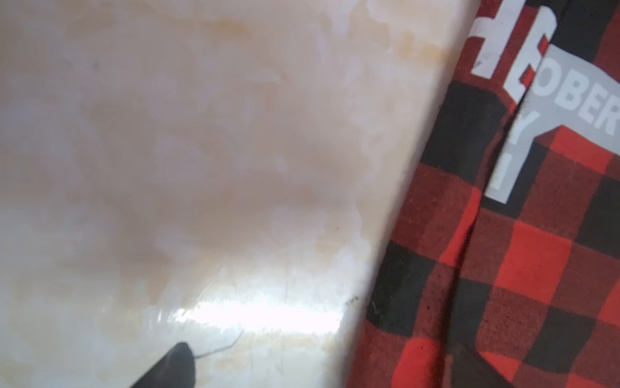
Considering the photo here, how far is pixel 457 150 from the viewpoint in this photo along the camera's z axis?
13.5 cm

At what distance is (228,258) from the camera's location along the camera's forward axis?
5.26 inches

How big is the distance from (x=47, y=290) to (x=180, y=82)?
9.3 centimetres

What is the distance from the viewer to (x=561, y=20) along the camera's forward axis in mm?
136

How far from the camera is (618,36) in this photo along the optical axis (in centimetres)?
13.7

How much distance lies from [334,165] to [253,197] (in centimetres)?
4.0

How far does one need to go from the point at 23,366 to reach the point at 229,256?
88 millimetres

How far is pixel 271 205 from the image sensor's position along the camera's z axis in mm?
134

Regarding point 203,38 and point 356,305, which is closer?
point 203,38

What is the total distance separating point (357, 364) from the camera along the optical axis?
5.63 inches

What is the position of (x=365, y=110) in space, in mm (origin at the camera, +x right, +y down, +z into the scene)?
(26, -37, 138)

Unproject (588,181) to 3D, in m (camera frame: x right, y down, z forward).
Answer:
(0.148, -0.006, 0.151)

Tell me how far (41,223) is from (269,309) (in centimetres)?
9.6

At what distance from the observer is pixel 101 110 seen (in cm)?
11.5

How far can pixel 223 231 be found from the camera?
131 mm

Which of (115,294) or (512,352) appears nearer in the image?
(115,294)

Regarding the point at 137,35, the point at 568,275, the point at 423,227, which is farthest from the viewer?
the point at 568,275

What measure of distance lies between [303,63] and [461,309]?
0.140 metres

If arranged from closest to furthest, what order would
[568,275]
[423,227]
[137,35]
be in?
1. [137,35]
2. [423,227]
3. [568,275]

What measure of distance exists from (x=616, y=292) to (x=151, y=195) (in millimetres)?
253

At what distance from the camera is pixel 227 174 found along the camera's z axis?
0.420ft

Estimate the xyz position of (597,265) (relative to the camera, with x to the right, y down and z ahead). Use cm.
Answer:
(16.4, 3.8, 16.2)

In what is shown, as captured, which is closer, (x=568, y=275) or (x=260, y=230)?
(x=260, y=230)
